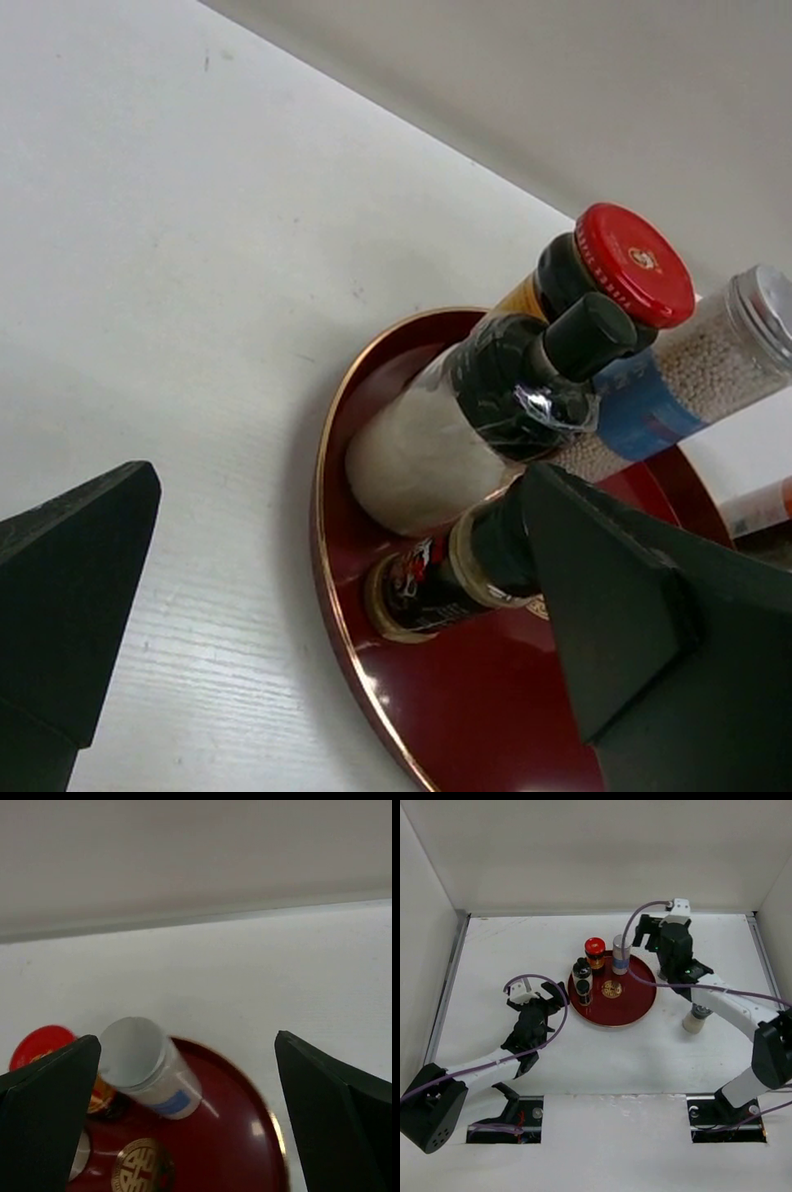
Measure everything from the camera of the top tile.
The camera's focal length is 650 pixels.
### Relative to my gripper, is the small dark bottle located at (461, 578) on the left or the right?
right

